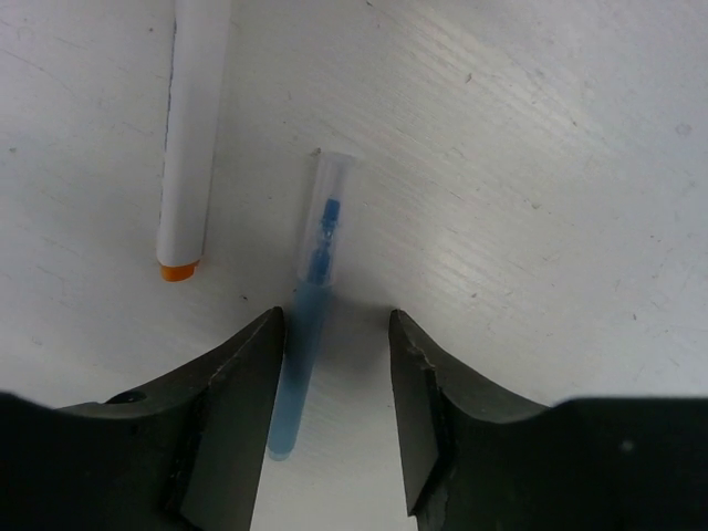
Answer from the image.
The forward distance from the fingertips along the gripper's pointing direction to the pale blue highlighter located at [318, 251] is 8 mm.
Lining my fingers up with the pale blue highlighter takes a sideways move of 5 mm to the left.
